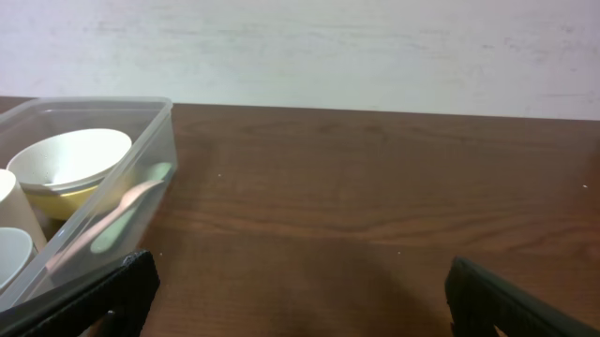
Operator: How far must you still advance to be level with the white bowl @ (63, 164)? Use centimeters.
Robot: about 25.4 cm
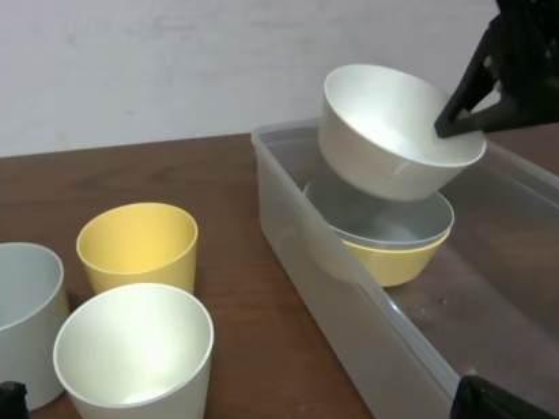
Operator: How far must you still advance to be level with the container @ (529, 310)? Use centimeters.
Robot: about 21.2 cm
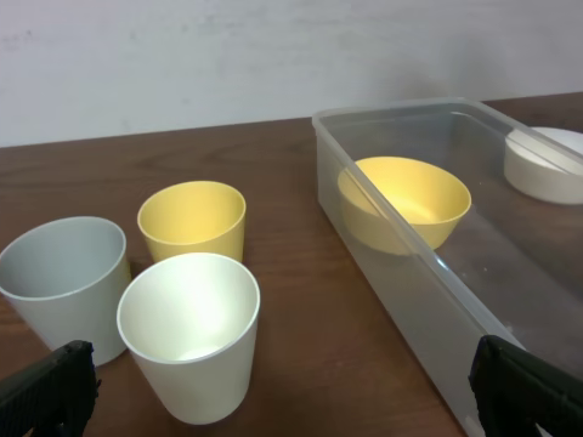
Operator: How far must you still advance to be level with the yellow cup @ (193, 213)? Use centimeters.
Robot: about 21.5 cm
